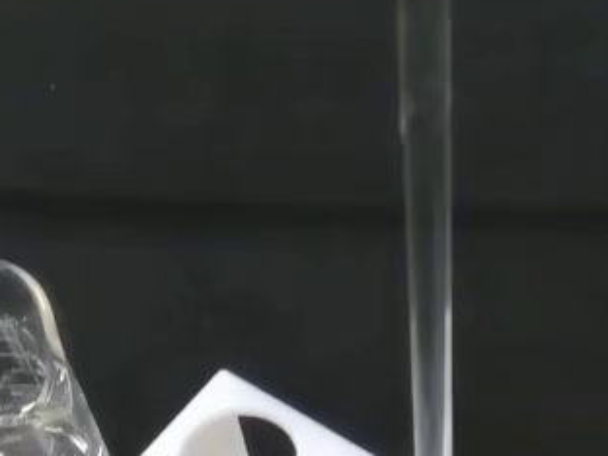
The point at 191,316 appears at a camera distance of 457 mm.
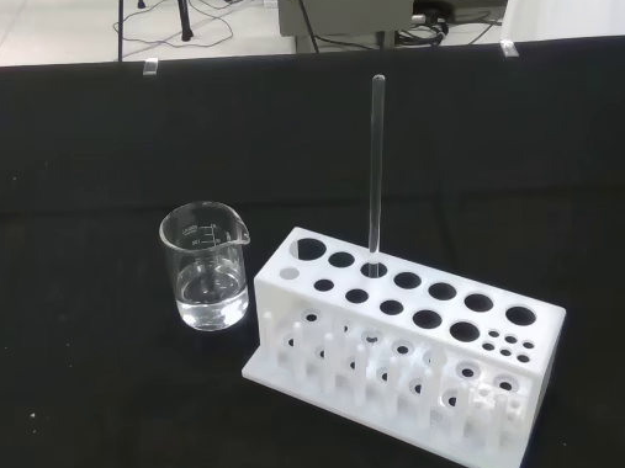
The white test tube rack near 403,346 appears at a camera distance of 558 mm.
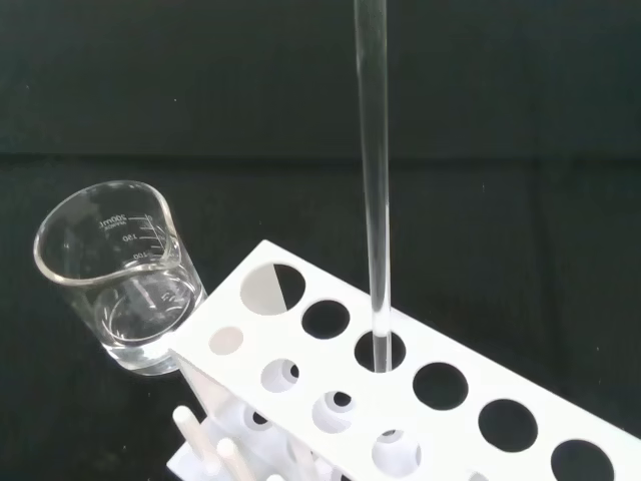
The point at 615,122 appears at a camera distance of 457 mm.
